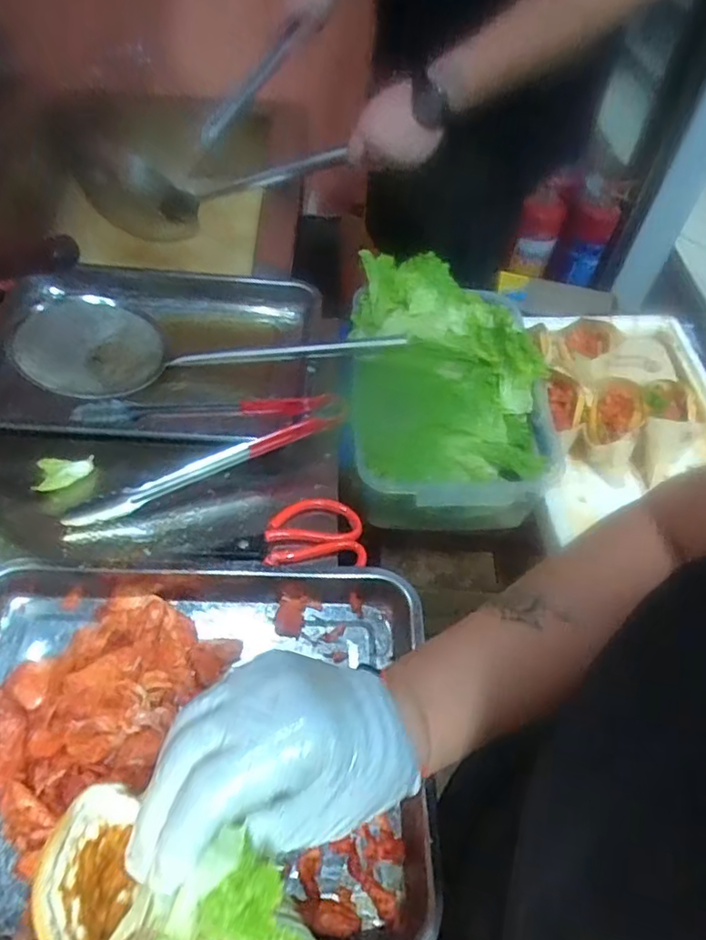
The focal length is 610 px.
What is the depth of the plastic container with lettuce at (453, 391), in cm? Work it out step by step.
Endpoints: (434, 255), (434, 532)
Actual size ≈ 37.7 cm
Apparent size = 532 - 255 = 277 px
Distance = focal length * actual size / apparent size = 610 * 37.7 / 277 = 83.0 cm
